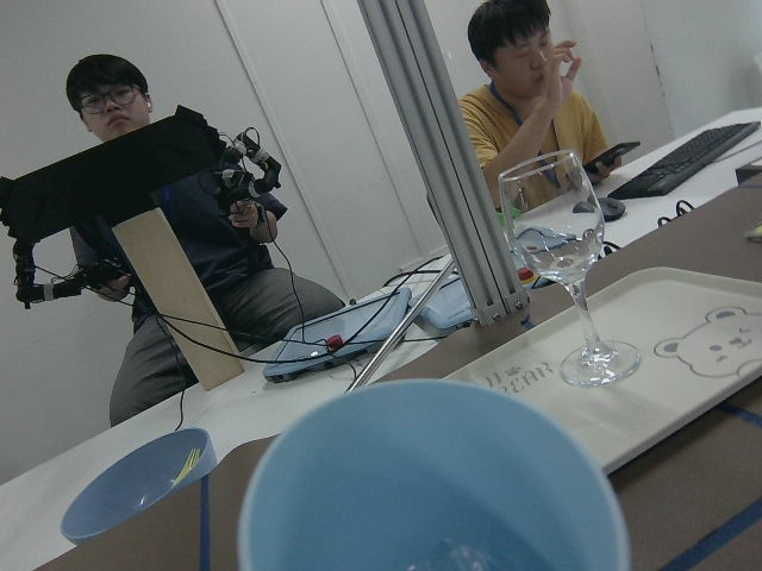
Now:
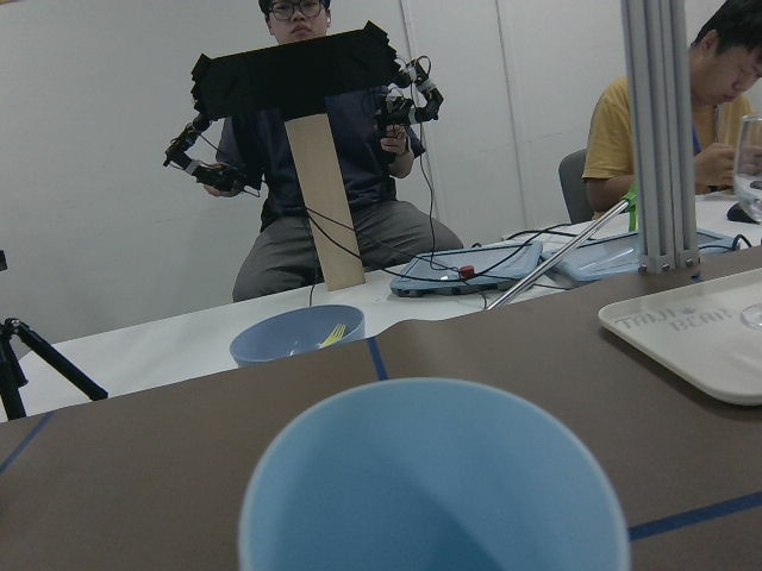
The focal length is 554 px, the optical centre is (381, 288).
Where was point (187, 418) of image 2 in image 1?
out of view
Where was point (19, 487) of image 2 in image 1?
out of view
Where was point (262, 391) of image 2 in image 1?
out of view
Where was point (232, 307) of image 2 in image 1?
[102, 437]
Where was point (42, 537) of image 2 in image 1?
out of view
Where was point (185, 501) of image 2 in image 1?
out of view
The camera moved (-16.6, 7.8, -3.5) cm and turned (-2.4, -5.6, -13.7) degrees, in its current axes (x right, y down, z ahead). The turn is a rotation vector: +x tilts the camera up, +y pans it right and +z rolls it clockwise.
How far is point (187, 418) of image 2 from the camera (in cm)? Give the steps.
Same point in image 1: out of view, so can't triangulate
Depth by eye ≈ 54.1 cm
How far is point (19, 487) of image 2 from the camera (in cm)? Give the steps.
Same point in image 1: out of view, so can't triangulate
Depth by eye ≈ 48.5 cm
